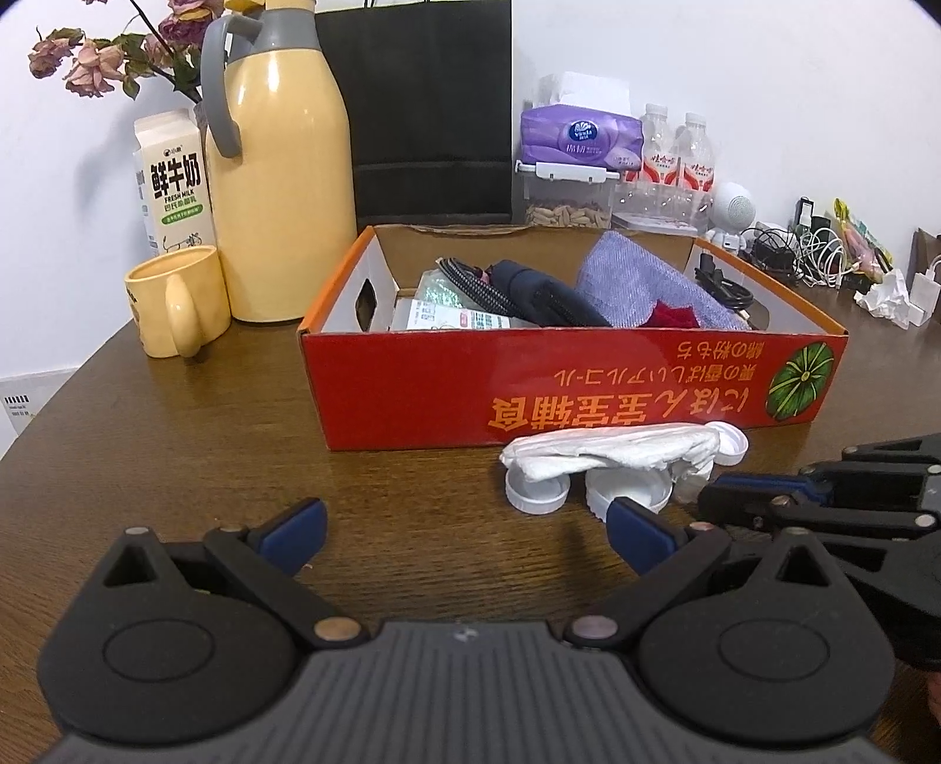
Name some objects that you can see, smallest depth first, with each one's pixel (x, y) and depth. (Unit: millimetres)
1. crumpled white tissue: [689, 451], 157 mm
2. white plastic bottle cap: [652, 489], 178 mm
3. white plastic bottle cap: [546, 496], 186 mm
4. red cardboard box: [373, 386], 201 mm
5. white plastic bottle cap: [734, 444], 212 mm
6. yellow mug: [179, 300], 275 mm
7. purple cloth: [623, 281], 289 mm
8. yellow thermos jug: [279, 161], 298 mm
9. milk carton: [172, 181], 353 mm
10. purple tissue pack: [557, 133], 407 mm
11. clear plastic container: [556, 195], 447 mm
12. clear plastic bottle: [660, 161], 499 mm
13. clear plastic bottle: [696, 153], 500 mm

